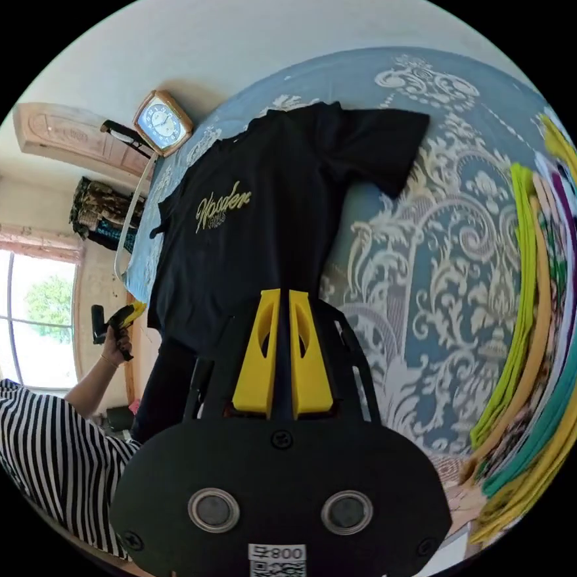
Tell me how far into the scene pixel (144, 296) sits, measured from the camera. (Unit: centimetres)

65.4 cm

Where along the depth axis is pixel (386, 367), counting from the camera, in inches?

7.3 in

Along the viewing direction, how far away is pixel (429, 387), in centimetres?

15.4 cm

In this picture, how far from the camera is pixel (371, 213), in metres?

0.228 m

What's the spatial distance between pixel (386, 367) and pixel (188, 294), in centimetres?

44.4 cm

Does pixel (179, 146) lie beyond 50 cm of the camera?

Yes

